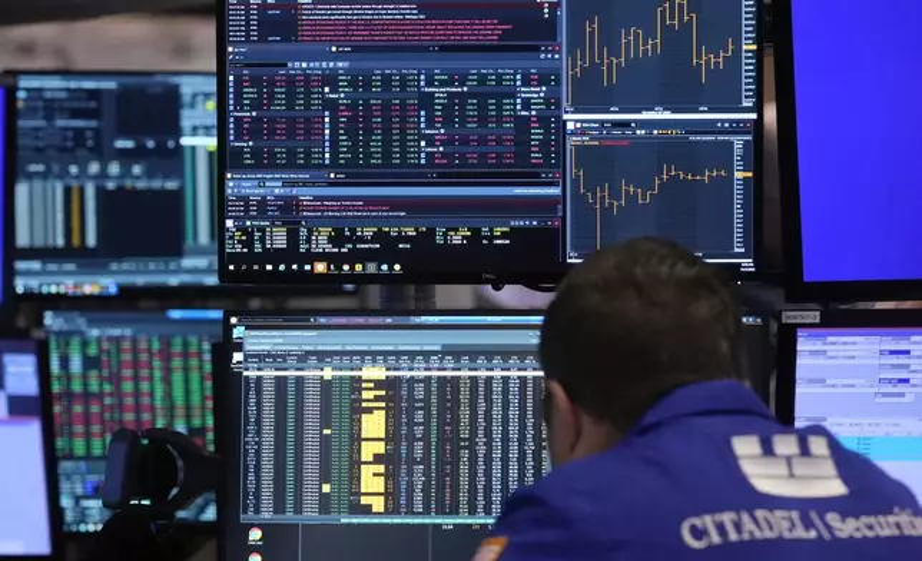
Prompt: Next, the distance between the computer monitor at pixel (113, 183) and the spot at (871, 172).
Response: Around 112 cm

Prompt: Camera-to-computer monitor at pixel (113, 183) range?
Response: Around 247 cm

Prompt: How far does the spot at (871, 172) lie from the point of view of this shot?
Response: Around 183 cm

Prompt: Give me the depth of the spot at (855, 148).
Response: Around 183 cm

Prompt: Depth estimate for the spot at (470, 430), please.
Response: Around 184 cm

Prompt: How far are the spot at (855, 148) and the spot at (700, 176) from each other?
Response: Around 16 cm

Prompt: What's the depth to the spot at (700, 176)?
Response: Around 183 cm

